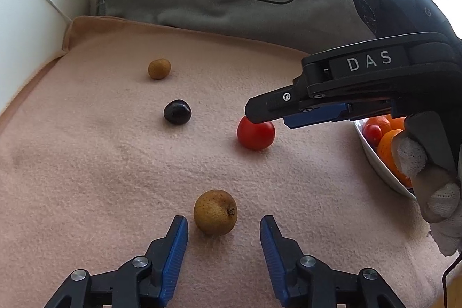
### Which one's nearer, the small tan fruit at pixel (159, 69) or the brown russet fruit at pixel (215, 212)?
The brown russet fruit

### how wide the brown russet fruit at pixel (215, 212) is? No need to be exact. Write numbers in words.
Twenty-six millimetres

### How far does the camera sit from the peach blanket at pixel (89, 196)? No need to be exact. Write numbers in words.
One hundred twenty-five millimetres

